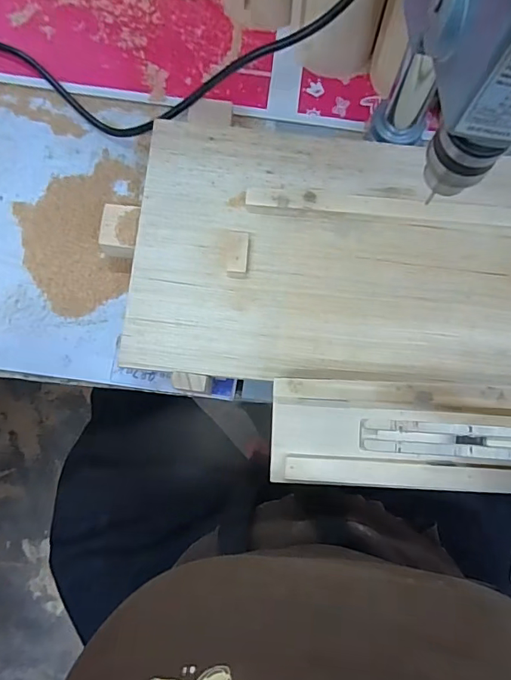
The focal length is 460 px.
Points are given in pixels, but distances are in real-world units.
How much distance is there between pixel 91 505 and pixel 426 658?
0.377m

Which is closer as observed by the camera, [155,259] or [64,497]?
[155,259]

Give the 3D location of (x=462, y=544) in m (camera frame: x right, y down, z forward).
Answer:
(0.192, 0.189, 0.407)

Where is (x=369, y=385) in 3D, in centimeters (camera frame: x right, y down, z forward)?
(8.2, 3.3, 32.6)

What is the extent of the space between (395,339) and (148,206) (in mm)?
226

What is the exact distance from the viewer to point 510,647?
0.193 m

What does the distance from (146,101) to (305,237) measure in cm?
20.5

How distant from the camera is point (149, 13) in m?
0.464

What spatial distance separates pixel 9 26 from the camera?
1.511 feet

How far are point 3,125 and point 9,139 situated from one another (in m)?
0.016

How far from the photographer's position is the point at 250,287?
1.207 feet

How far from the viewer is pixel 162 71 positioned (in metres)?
0.448

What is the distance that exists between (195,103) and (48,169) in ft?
0.466

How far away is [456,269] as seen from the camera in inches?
14.59

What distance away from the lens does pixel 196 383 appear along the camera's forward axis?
1.149 feet

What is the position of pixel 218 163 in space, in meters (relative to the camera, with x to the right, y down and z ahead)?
(-0.029, -0.145, 0.392)

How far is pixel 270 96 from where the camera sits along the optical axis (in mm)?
443

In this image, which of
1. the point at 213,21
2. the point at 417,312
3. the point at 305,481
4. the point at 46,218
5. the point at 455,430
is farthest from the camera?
the point at 213,21

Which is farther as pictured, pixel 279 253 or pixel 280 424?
pixel 279 253

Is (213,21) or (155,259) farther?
(213,21)

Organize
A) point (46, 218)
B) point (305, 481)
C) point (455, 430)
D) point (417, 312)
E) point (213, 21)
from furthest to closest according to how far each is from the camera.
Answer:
1. point (213, 21)
2. point (46, 218)
3. point (417, 312)
4. point (305, 481)
5. point (455, 430)

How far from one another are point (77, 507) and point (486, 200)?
0.487 meters

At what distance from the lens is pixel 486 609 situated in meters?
0.216
